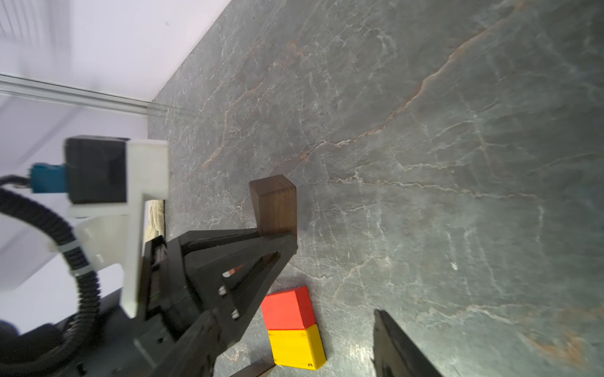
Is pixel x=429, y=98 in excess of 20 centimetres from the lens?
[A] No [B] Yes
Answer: [A] No
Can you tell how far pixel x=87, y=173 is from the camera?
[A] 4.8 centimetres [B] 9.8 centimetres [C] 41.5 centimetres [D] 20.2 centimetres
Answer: [B] 9.8 centimetres
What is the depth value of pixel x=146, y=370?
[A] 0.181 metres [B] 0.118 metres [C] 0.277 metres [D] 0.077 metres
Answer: [B] 0.118 metres
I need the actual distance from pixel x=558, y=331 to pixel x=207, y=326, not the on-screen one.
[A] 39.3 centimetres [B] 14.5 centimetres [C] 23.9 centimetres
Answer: [B] 14.5 centimetres
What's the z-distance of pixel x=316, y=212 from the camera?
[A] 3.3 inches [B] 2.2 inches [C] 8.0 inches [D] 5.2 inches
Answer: [C] 8.0 inches
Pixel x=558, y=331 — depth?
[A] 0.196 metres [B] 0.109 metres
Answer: [B] 0.109 metres
